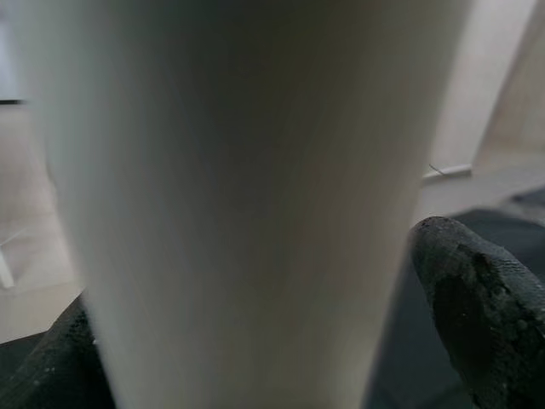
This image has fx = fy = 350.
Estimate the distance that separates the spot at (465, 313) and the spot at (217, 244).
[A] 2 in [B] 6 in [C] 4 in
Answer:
A
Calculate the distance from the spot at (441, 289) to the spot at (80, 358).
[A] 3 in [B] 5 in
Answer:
A
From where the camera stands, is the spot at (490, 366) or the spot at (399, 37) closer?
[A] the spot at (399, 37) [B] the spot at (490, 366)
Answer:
A
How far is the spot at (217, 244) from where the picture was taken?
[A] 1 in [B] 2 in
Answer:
B
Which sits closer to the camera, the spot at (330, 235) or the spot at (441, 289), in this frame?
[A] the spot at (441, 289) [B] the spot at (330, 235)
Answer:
B
